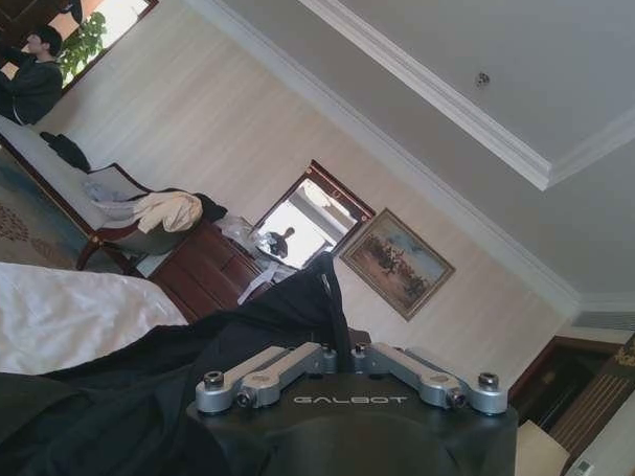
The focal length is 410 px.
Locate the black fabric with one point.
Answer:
(112,407)

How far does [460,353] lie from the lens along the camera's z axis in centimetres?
344.9

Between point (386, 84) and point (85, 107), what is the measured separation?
301.4 centimetres

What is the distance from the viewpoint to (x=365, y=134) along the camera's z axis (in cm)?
383.4

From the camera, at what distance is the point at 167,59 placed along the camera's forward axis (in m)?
4.105

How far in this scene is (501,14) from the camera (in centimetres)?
196.9

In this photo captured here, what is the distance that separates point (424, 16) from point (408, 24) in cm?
17.0

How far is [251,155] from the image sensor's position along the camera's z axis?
3.868 metres

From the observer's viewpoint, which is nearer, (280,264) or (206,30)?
(280,264)

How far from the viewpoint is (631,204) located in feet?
7.074

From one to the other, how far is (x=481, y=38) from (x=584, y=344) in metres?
2.257

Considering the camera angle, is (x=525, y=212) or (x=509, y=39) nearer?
(x=509, y=39)

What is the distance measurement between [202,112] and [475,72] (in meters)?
2.583

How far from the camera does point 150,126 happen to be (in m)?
3.985

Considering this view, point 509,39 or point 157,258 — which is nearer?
point 509,39

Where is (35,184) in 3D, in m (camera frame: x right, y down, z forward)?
(-2.608, -0.493, 3.740)

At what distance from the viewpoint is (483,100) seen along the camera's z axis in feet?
8.436

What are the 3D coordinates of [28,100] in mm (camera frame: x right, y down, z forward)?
(-2346, -1115, 3298)
